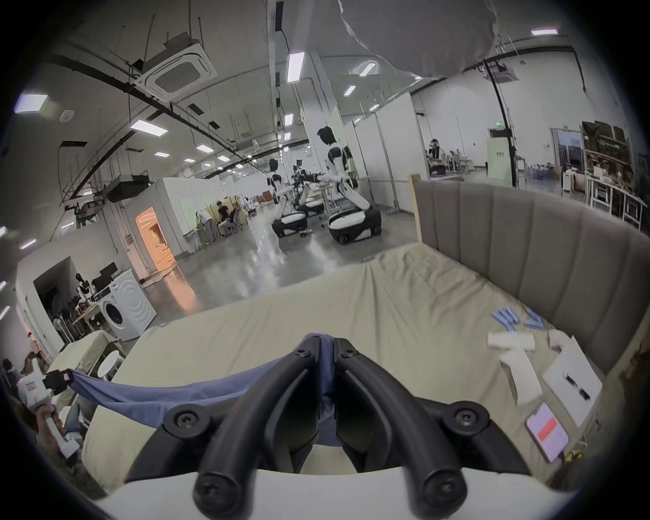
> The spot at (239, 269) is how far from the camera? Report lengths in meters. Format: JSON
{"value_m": 3.031}
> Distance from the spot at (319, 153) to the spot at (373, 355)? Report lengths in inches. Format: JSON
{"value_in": 237.9}
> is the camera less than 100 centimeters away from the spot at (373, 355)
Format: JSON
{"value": true}
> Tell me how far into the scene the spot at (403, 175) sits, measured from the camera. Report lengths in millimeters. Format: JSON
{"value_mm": 2665}
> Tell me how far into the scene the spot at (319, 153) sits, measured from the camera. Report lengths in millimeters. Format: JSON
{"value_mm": 5359}
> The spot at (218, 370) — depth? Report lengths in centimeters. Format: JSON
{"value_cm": 55.5}
